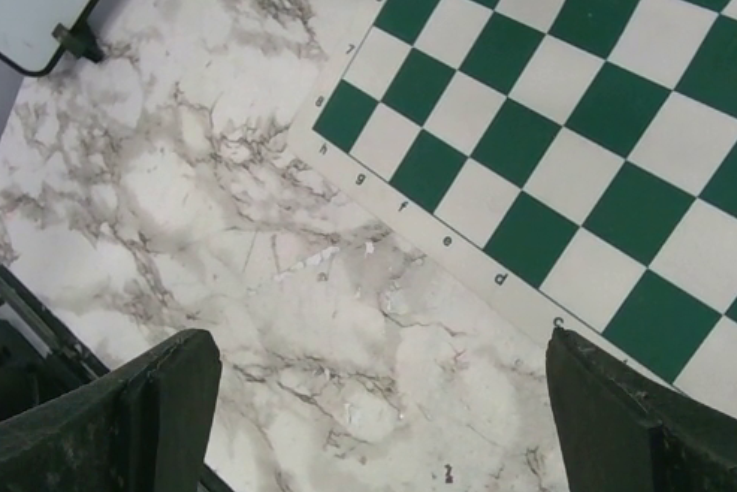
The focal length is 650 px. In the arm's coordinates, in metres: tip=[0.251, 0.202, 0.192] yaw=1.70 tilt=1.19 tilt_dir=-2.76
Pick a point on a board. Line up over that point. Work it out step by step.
Board: at (670, 103)
Spot straight below the gripper: (601, 382)
Offset right in the image ≈ 0.043 m
Offset up in the image ≈ 0.123 m
Image right, in the arm's axes = (cos(yaw), sin(yaw)) = (cos(1.70), sin(1.70)) = (-0.129, 0.992)
Image up, in the arm's axes = (-sin(yaw), cos(yaw)) = (-0.992, -0.129)
Move = offset right × image right + offset up × image up = 0.043 × (-0.129, 0.992) + 0.123 × (-0.992, -0.129) = (-0.128, 0.027) m
Goal = tip + move = (0.251, 0.202) + (-0.128, 0.027) = (0.123, 0.229) m
Distance to move = √((-0.128)² + 0.027²) = 0.131 m
Lined up before the move (within 0.02 m)? 0.131 ≥ 0.02, so no
